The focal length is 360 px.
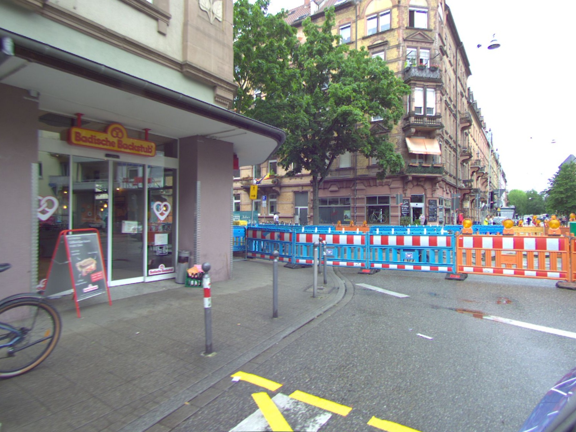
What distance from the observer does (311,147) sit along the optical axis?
24.3 metres

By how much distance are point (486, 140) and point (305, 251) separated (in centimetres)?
5990

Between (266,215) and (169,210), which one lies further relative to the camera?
(266,215)

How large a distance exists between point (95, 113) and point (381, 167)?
2104cm

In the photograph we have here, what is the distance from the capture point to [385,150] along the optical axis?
22741 millimetres

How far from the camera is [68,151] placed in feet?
18.6

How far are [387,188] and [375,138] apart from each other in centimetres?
533

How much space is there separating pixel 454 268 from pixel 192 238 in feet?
20.5

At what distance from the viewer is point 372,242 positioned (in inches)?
386

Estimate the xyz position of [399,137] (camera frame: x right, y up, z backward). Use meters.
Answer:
(8.45, 5.75, -27.39)

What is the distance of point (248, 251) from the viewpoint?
1185 cm

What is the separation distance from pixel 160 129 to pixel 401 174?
76.4 feet

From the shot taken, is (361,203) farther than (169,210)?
Yes

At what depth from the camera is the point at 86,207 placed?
14.5 m

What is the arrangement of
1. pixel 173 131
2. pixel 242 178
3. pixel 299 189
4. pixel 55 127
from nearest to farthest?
1. pixel 173 131
2. pixel 55 127
3. pixel 299 189
4. pixel 242 178

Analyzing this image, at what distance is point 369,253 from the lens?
48.3ft

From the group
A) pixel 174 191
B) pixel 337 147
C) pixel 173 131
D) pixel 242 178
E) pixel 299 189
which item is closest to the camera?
pixel 173 131

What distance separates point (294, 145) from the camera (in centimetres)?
2354

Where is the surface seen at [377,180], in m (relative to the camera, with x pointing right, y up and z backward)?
(7.03, 2.66, -28.28)

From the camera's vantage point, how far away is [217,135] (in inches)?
288

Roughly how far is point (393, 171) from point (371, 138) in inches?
122

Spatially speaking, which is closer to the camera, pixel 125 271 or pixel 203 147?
pixel 203 147

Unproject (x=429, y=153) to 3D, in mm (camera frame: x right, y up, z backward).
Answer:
(10858, 4640, -27804)
